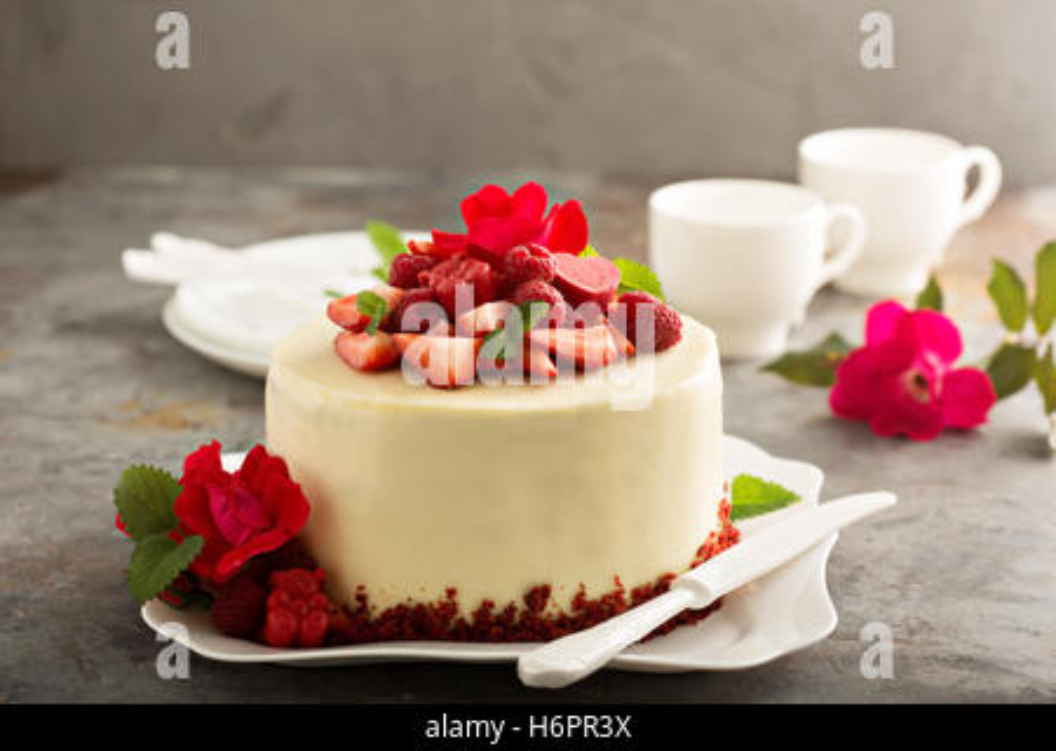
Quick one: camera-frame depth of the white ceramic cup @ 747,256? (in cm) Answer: Roughly 124.4 centimetres.
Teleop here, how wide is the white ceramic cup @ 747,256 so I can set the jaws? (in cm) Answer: Roughly 9.1 centimetres.
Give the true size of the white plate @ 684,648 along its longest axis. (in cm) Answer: Roughly 24.7 centimetres.
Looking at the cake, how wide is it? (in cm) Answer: Roughly 16.1 centimetres.
